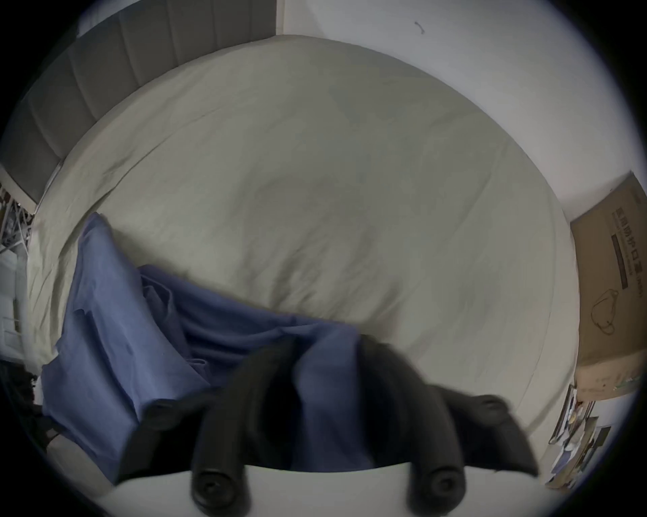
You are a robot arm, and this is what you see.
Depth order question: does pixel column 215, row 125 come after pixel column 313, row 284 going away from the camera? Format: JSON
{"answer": true}
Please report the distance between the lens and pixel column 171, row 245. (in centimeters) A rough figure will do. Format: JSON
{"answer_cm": 10}
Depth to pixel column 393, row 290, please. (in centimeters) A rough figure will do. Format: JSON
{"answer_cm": 11}
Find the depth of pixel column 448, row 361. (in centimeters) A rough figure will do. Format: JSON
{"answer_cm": 10}
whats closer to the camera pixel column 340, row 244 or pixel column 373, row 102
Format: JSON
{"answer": "pixel column 340, row 244"}
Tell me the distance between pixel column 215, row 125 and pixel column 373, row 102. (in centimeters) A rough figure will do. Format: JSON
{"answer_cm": 19}
